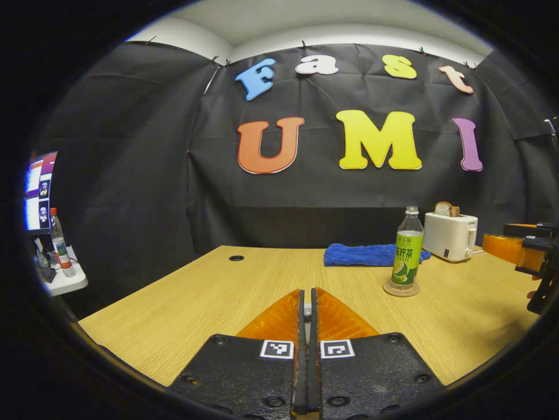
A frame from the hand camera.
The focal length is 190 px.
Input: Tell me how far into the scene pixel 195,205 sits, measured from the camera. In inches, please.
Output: 33.3
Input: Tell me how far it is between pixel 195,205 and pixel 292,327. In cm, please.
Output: 87.2
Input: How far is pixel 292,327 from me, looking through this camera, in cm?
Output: 8.6
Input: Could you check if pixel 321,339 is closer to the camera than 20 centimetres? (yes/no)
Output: Yes.
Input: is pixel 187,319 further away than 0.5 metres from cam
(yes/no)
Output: No.
